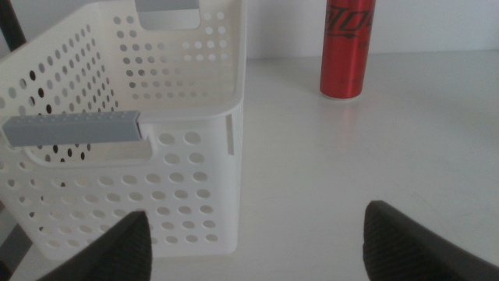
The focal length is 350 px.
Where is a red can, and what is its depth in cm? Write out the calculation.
Pixel: (351, 12)
Opposite edges: (324, 46), (367, 50)
Size in pixels = √((367 - 324)² + (50 - 46)²) = 43 px
Physical size ≈ 5.2 cm
Distance from the camera = focal length · physical size / size in pixels = 350 · 5.2 / 43 = 42.3 cm
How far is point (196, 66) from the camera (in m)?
0.426
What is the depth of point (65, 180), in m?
0.218
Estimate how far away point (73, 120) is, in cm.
18.9
